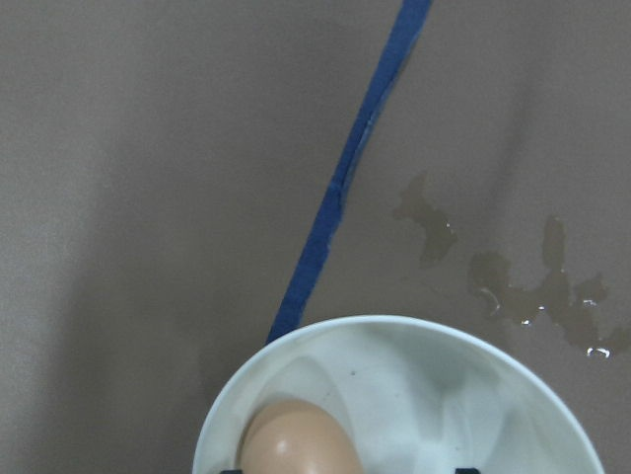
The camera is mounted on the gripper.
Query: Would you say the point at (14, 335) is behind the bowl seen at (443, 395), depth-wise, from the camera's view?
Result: Yes
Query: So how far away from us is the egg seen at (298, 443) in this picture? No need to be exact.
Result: About 158mm
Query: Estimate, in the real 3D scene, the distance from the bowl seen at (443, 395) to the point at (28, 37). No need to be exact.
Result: About 228mm
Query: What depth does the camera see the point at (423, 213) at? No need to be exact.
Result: About 169mm
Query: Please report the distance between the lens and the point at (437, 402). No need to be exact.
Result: About 173mm
